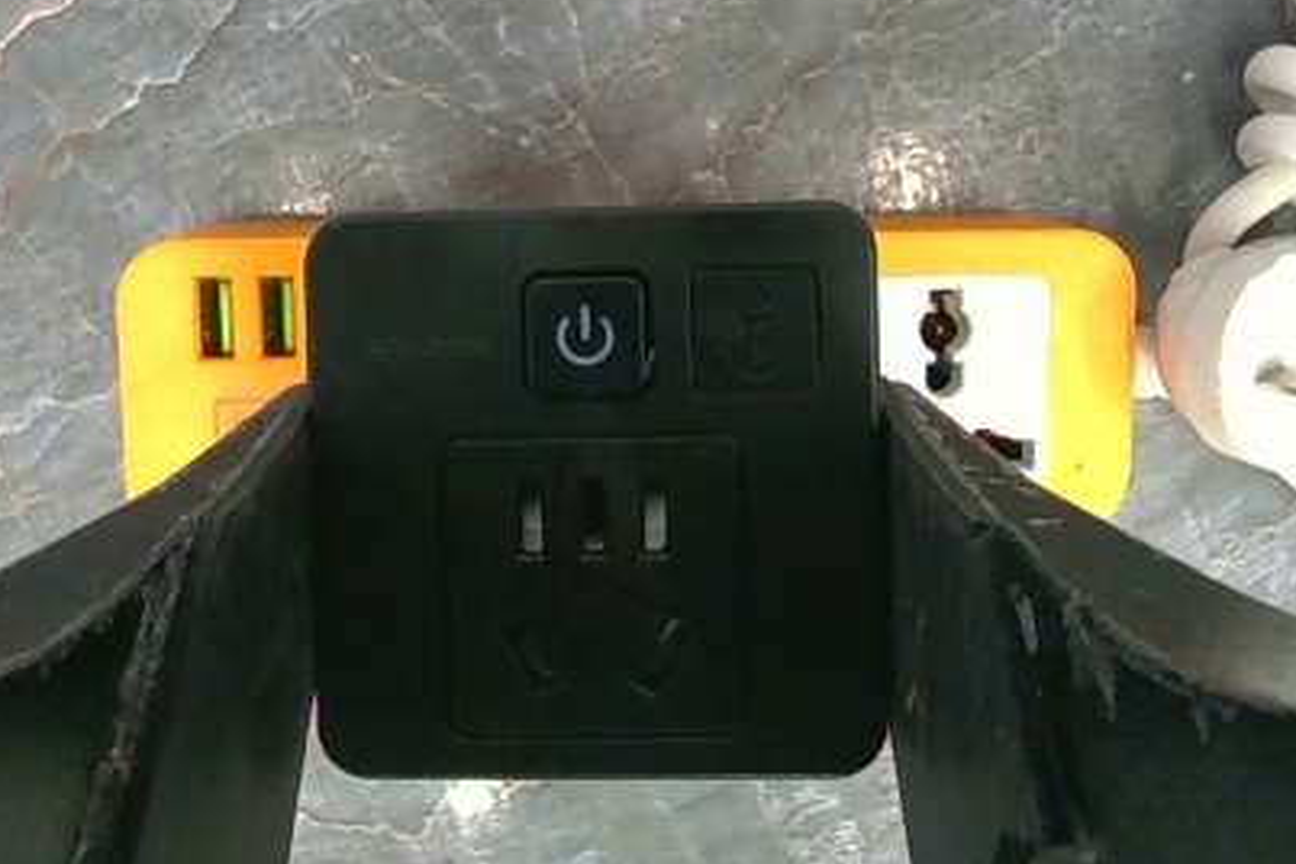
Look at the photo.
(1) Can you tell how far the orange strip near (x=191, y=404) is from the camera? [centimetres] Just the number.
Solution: 19
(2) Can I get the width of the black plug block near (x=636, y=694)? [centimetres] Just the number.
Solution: 6
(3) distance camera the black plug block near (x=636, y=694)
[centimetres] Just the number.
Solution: 13
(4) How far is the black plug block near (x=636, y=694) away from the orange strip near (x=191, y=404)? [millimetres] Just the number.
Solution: 92
